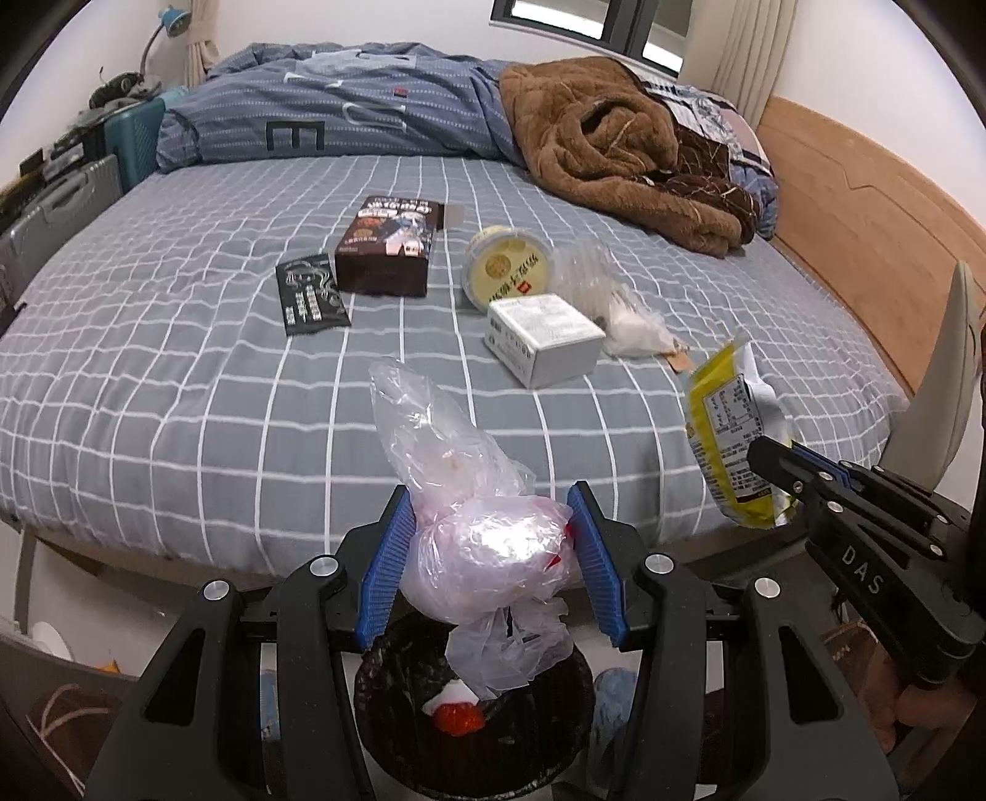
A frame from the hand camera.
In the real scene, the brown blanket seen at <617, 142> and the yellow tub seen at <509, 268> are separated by 62.2 cm, point to point.
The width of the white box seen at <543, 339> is 9.5 cm.
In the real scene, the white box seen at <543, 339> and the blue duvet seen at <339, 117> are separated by 81.9 cm, point to point.
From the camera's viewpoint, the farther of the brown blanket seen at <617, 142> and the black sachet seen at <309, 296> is the brown blanket.
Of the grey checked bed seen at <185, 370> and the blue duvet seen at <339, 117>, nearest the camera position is the grey checked bed.
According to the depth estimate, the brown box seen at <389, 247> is 32.2 cm from the camera.
